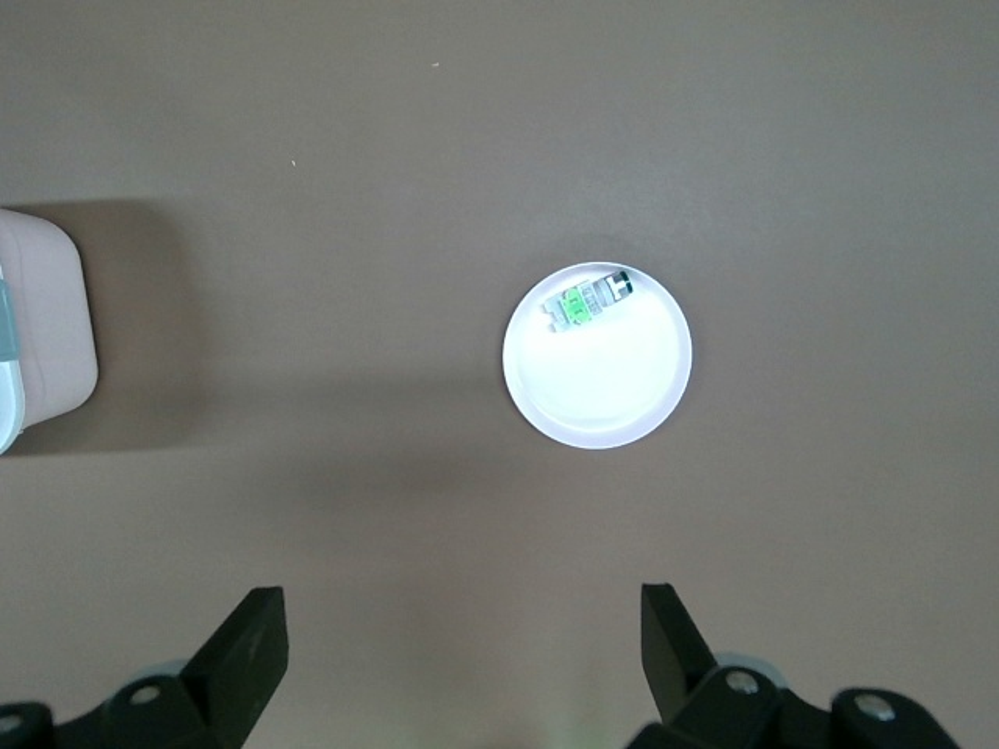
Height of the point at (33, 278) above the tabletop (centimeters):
8.4
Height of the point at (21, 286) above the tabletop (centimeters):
10.4
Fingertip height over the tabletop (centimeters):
45.4
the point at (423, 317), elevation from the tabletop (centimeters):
0.0
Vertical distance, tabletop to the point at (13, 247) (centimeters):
9.9
